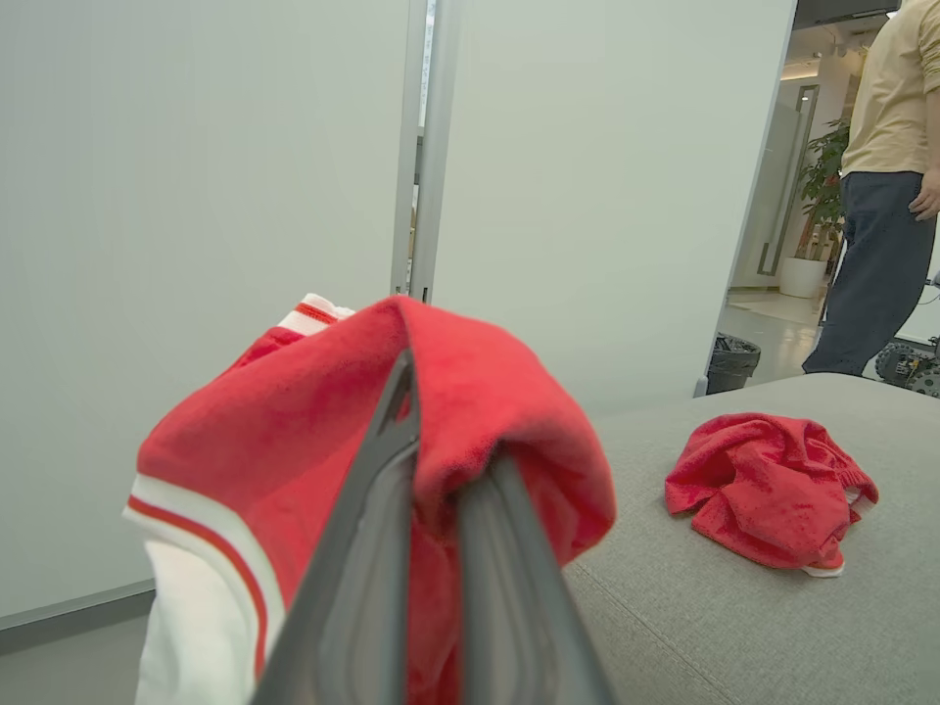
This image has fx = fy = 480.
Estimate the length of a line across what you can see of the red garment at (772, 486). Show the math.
Real span ≈ 13.6 cm
Opposite edges: (737, 552), (809, 420)
Apparent span = √((809 − 737)² + (552 − 420)²) = 150 px
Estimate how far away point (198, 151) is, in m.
0.57
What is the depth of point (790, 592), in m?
0.38
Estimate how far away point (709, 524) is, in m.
0.44
